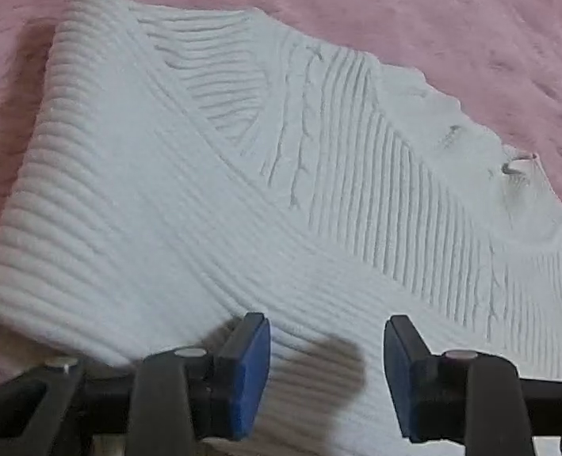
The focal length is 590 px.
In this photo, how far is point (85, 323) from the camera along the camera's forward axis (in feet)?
0.38

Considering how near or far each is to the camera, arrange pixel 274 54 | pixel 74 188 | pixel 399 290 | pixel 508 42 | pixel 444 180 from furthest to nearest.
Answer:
pixel 508 42 → pixel 444 180 → pixel 274 54 → pixel 399 290 → pixel 74 188

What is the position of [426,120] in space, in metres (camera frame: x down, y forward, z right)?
(-0.056, 0.300, 0.076)

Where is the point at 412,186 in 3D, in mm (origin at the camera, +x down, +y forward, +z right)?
(-18, 258, 58)

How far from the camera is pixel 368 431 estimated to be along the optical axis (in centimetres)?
14.6

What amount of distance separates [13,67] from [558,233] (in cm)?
29.5

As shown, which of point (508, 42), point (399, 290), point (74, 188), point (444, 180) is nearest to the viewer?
point (74, 188)

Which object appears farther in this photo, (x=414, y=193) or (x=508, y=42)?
(x=508, y=42)

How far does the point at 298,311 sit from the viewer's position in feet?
0.51

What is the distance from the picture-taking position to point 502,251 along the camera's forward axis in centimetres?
27.5

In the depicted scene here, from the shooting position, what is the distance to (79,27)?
0.17 m

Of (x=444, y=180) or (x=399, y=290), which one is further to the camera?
(x=444, y=180)

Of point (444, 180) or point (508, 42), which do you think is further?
point (508, 42)

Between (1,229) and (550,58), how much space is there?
1.937 ft

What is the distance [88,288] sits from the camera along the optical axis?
122mm

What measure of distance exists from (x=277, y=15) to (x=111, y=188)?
0.570 feet

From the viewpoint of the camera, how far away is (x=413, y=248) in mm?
234

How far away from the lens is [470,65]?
402mm

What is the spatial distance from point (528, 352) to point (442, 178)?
9.4 cm

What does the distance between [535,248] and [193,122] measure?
21.1 cm

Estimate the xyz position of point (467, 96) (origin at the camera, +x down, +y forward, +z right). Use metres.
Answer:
(-0.085, 0.361, 0.120)

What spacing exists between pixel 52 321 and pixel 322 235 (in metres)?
0.09

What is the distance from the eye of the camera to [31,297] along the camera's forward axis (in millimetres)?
120
